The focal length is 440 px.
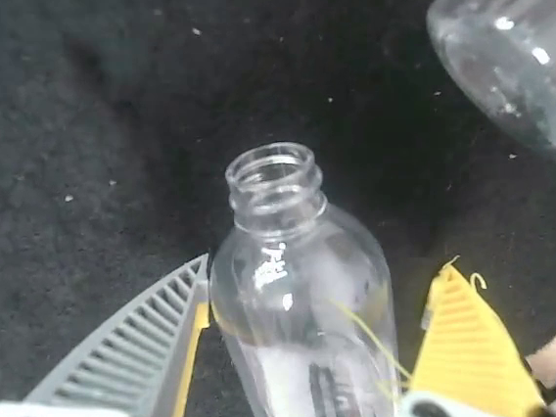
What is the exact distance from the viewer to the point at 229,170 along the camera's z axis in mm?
111

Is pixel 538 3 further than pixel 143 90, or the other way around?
pixel 143 90

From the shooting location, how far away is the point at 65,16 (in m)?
0.092

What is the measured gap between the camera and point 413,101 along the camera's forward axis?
0.369 ft

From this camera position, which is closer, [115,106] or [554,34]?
[554,34]

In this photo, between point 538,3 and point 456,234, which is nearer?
point 538,3

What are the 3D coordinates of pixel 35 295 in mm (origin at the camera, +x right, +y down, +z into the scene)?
(-68, 24, 123)

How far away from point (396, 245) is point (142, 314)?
7.4 cm

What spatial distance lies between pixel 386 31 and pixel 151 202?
2.79 inches

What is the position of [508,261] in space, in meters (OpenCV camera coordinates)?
(0.072, 0.017, 0.142)

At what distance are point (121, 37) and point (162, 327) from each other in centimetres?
6.5

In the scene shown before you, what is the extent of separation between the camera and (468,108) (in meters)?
0.115

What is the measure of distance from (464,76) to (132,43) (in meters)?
0.071

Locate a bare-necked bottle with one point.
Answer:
(302, 298)

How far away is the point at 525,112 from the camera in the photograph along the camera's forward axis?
0.276ft

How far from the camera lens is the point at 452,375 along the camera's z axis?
91 millimetres

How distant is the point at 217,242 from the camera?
12.4cm

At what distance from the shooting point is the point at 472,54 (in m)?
0.085
